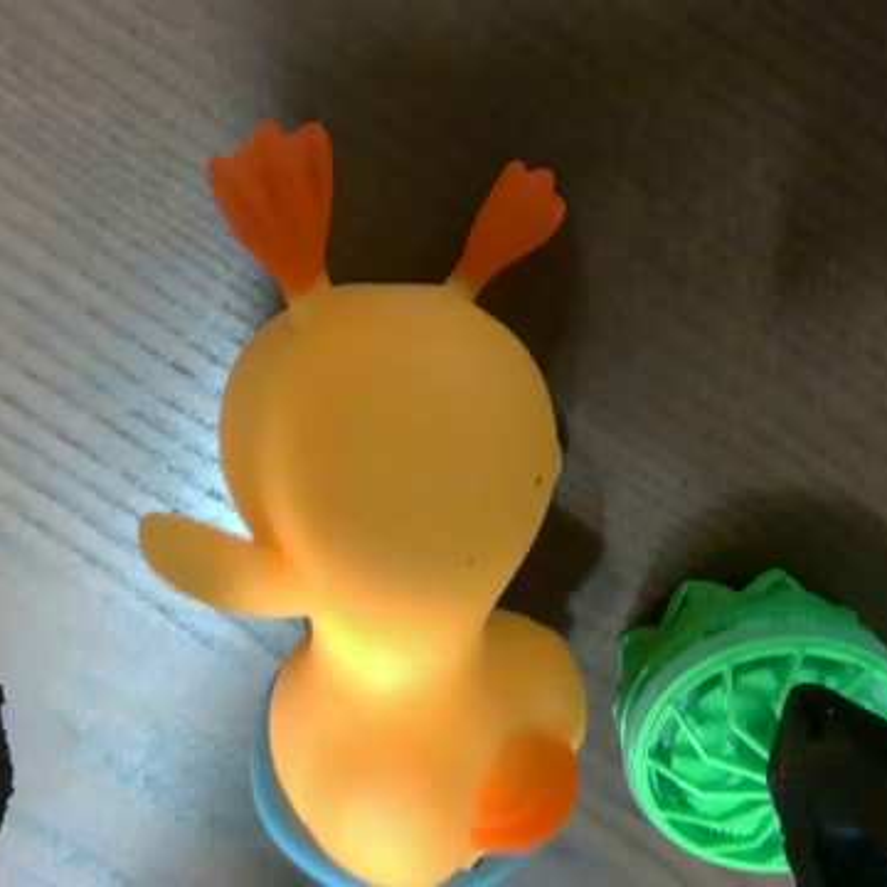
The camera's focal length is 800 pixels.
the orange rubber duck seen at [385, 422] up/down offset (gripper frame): Up by 1.1 inches.
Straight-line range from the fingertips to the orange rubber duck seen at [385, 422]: 1.5 inches.
